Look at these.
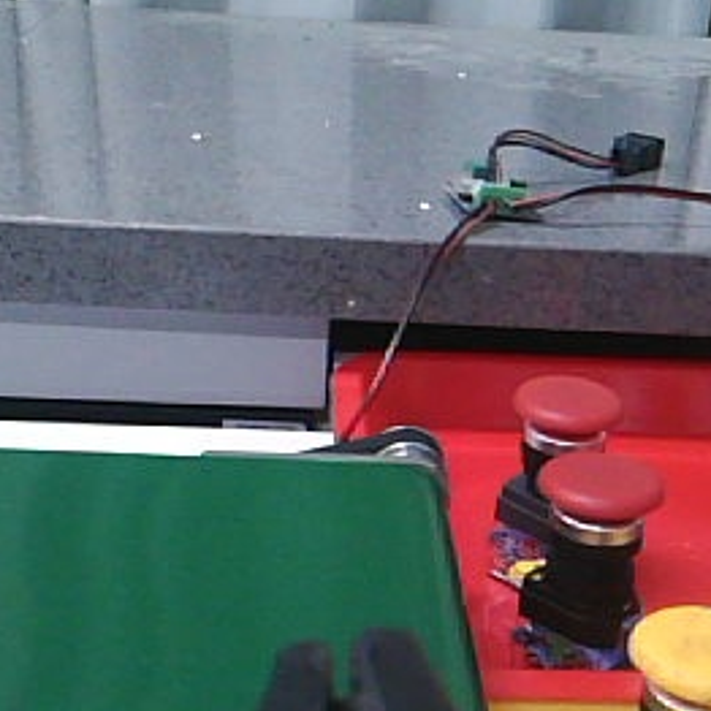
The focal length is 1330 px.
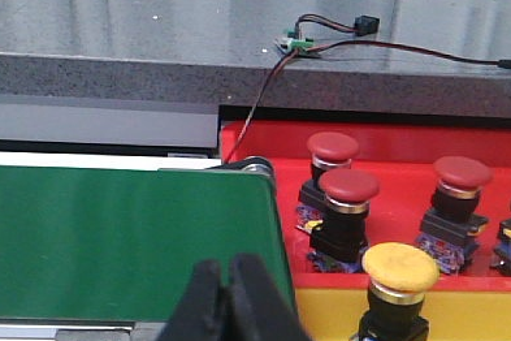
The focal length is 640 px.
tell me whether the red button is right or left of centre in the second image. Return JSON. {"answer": "right"}
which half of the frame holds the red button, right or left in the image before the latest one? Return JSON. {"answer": "right"}
